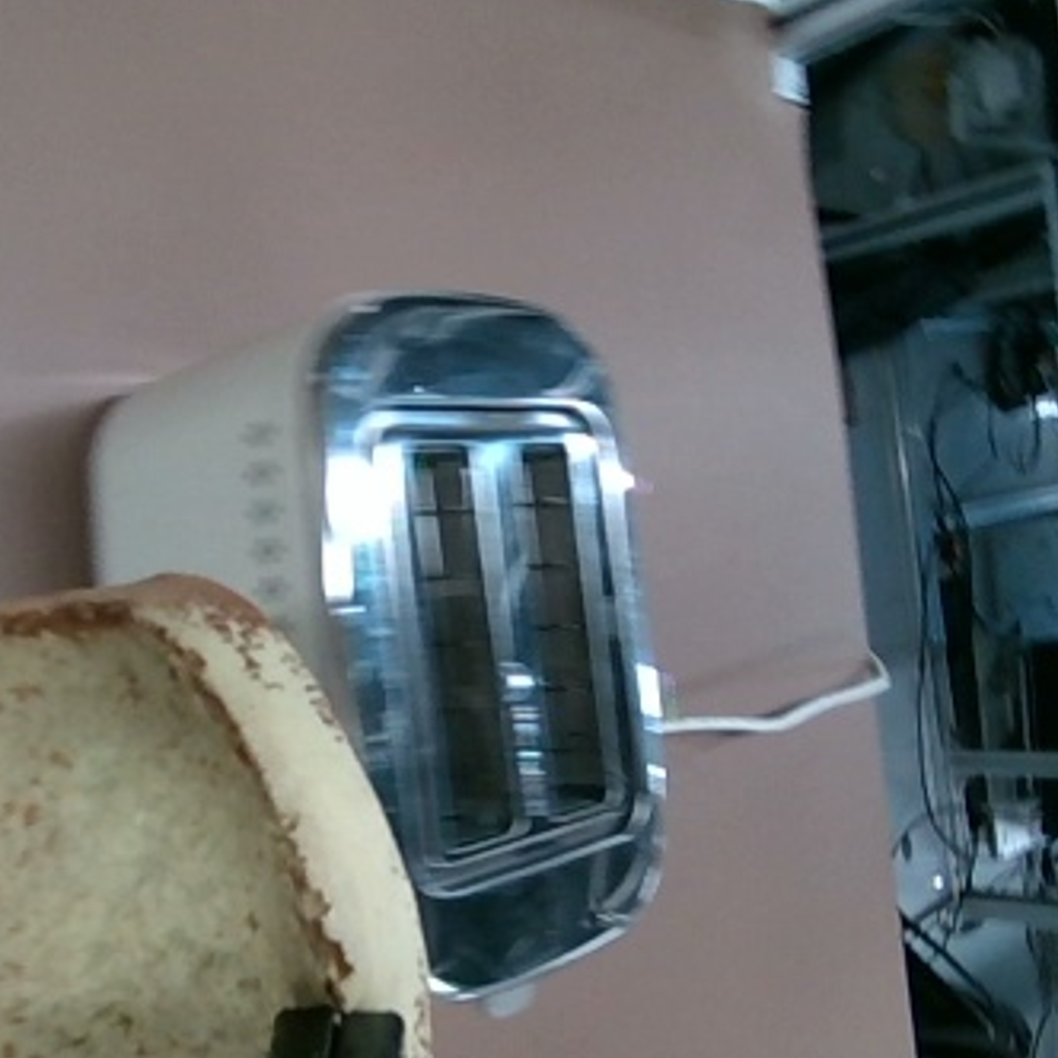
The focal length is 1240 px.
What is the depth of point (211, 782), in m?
0.17
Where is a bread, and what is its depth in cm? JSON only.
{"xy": [74, 842], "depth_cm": 18.4}
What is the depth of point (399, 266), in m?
0.66
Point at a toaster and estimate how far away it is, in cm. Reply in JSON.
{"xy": [399, 476], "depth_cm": 40.8}
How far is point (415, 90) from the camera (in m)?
0.67
